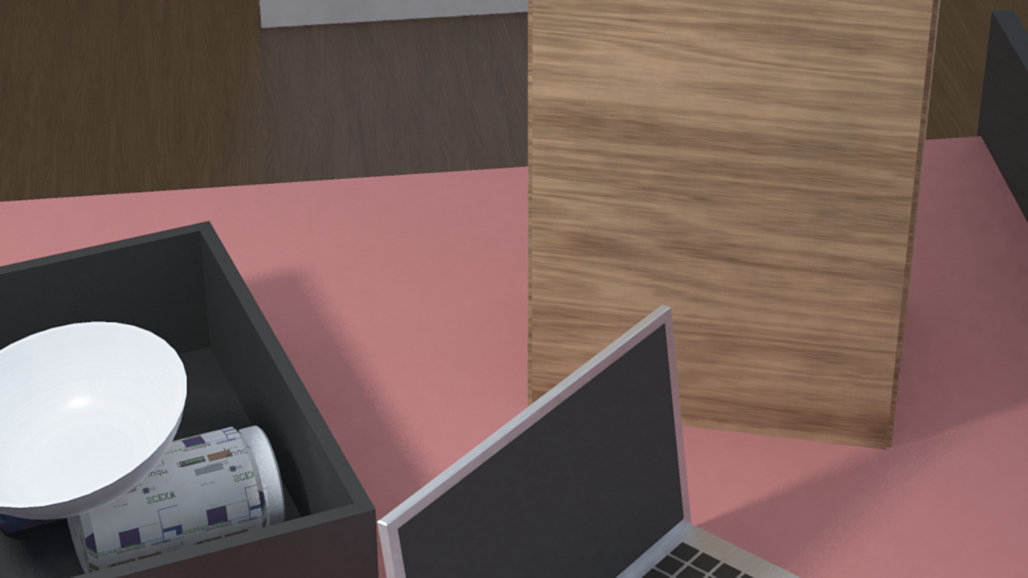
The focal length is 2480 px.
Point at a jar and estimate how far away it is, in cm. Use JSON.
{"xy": [186, 500], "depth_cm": 181.1}
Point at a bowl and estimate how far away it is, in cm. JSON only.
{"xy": [84, 417], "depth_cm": 184.6}
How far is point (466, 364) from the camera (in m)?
2.070
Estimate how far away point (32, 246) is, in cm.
221.7
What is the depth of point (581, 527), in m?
1.766
